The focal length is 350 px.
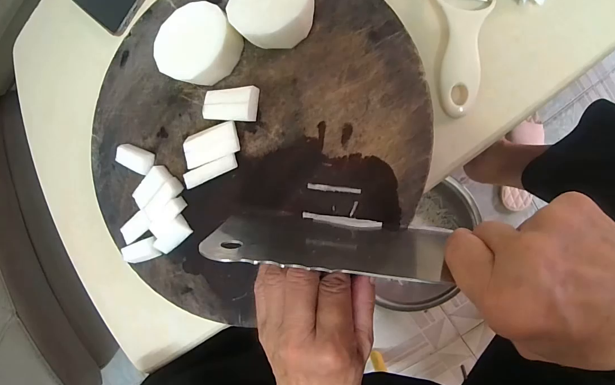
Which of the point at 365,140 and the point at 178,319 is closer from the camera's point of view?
the point at 365,140

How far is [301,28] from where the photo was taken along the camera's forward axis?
0.712 ft

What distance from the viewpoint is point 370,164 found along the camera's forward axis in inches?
9.23

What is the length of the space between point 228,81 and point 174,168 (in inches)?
3.28

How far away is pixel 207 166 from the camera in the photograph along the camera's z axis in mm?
246

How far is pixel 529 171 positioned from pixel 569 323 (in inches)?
14.18

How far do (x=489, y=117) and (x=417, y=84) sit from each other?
0.242ft

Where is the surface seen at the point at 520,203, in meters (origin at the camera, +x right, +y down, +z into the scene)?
(0.458, 0.024, 0.647)

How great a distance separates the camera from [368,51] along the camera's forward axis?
230 mm

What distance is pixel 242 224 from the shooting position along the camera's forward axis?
26.2 centimetres

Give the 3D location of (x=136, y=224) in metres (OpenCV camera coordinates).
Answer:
(-0.150, 0.027, 0.274)

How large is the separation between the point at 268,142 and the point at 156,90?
12.2cm

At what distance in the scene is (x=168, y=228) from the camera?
266 mm

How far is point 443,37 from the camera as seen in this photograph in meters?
0.254

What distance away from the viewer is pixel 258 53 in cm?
25.1

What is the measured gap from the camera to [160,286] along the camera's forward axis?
285 mm

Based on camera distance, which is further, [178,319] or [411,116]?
[178,319]

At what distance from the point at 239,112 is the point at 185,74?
4.9 centimetres

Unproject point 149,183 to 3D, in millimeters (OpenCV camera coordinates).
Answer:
(-132, -7, 267)

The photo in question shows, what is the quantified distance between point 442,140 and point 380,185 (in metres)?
0.070
